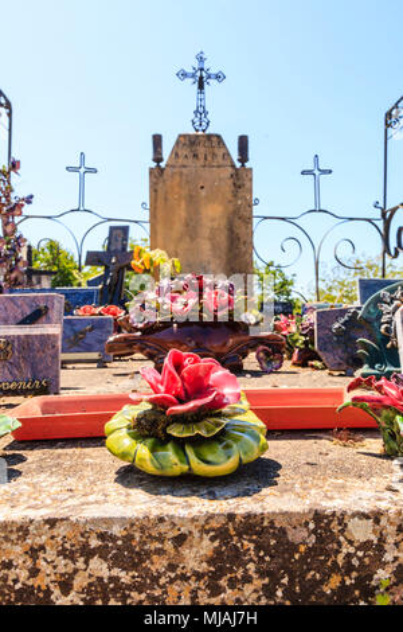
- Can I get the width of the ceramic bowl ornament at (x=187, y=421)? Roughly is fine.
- 205 millimeters
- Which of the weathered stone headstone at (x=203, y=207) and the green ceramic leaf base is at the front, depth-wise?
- The green ceramic leaf base
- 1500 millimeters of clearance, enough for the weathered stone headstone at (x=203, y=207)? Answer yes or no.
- Yes
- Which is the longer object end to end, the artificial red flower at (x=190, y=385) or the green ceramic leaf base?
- The green ceramic leaf base
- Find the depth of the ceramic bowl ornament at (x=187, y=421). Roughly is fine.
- 896 millimeters
